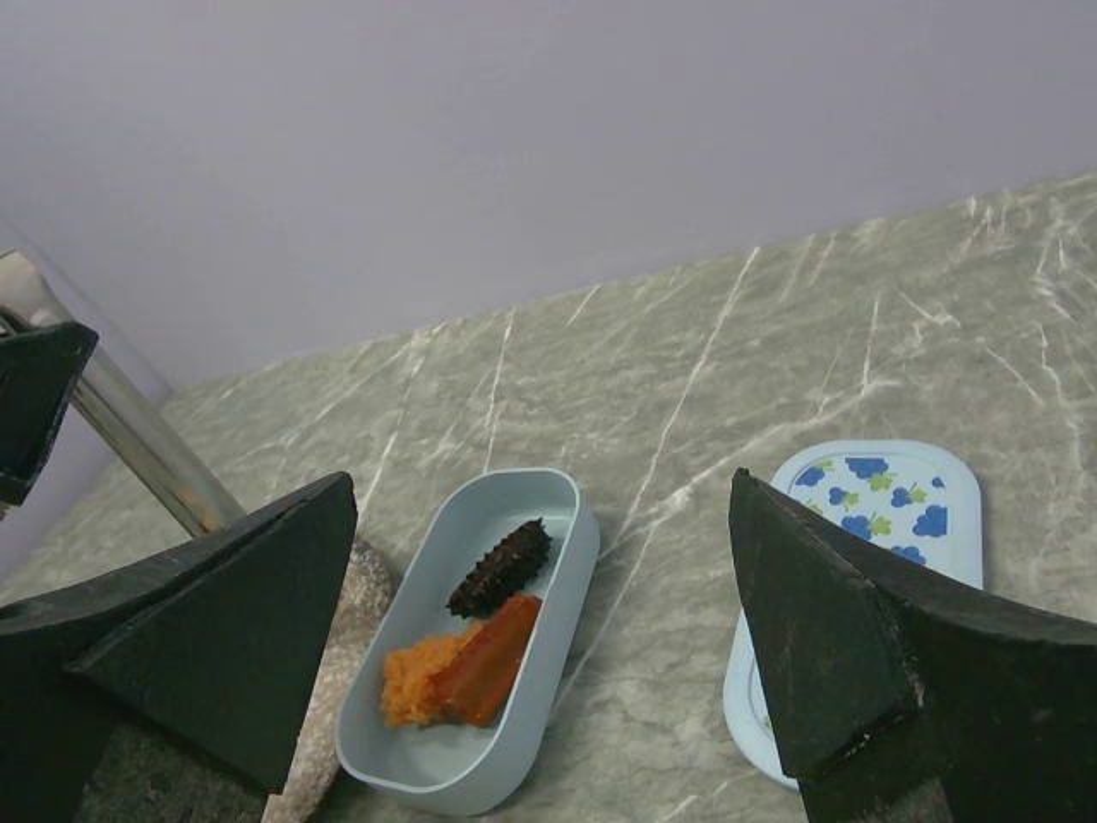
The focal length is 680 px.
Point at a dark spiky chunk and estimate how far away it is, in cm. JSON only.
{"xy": [511, 564], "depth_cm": 39.1}
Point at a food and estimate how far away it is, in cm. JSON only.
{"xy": [473, 686], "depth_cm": 33.5}
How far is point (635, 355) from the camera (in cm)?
53.5
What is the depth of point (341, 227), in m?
0.677
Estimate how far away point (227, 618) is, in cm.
9.4
